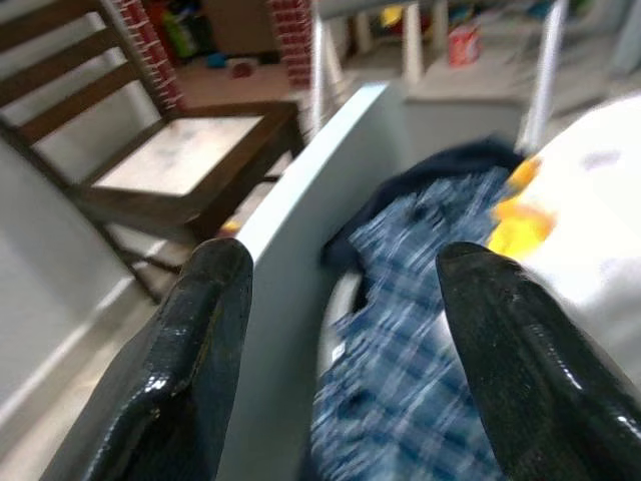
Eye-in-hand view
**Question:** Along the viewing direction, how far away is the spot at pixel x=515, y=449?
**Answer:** 6.9 cm

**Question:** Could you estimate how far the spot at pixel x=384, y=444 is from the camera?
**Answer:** 19.1 cm

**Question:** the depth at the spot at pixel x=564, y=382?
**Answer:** 5.7 cm

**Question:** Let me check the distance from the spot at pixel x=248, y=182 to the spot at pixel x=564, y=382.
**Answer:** 79.0 cm

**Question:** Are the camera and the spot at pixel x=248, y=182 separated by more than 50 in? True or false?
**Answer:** false

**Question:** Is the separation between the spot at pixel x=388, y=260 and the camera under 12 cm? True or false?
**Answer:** false

